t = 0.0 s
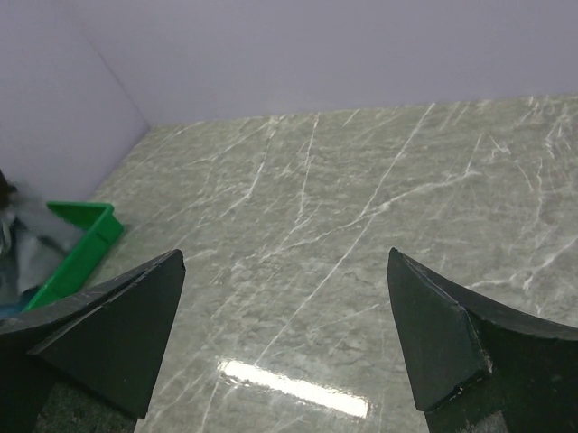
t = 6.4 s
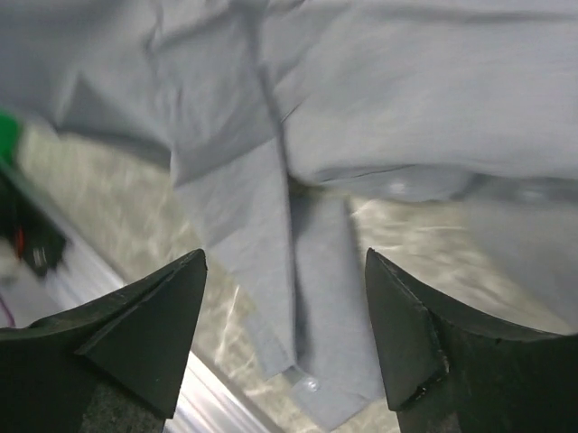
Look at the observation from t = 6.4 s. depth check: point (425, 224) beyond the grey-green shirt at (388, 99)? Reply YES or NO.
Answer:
YES
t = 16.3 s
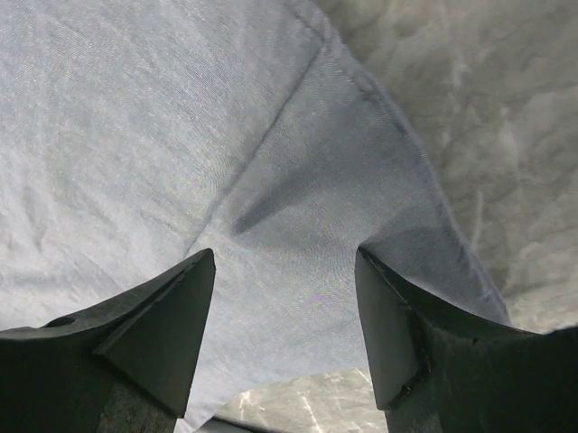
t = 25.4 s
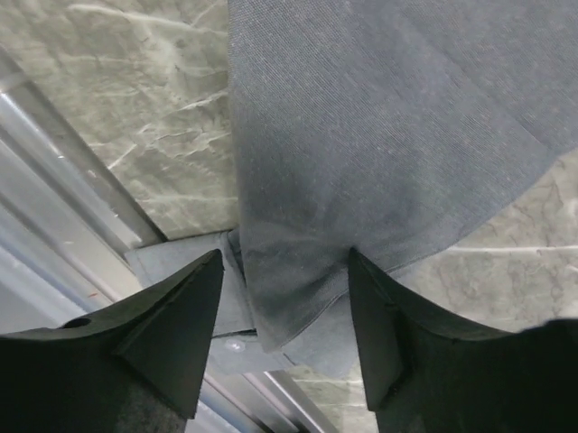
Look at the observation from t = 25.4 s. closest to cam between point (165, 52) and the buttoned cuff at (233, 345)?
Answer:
point (165, 52)
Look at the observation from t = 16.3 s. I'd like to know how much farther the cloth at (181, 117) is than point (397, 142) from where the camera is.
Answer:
21 mm.
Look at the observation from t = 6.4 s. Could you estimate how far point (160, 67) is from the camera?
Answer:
Maybe 215 mm.
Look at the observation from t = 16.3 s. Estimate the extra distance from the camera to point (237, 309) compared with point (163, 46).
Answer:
78 mm, approximately.
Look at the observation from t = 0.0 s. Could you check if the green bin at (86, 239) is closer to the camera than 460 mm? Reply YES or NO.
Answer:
NO
